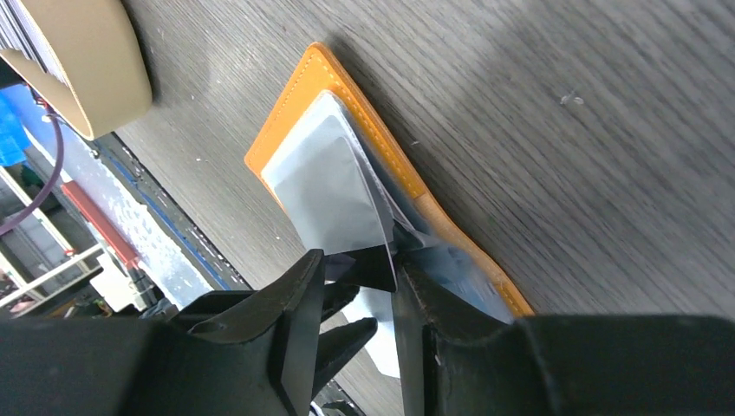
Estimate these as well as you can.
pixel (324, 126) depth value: 135 millimeters
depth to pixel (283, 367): 73 millimeters
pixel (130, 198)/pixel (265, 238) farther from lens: pixel (130, 198)
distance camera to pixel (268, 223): 235 millimeters
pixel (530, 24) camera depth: 81 millimeters
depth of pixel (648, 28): 68 millimeters
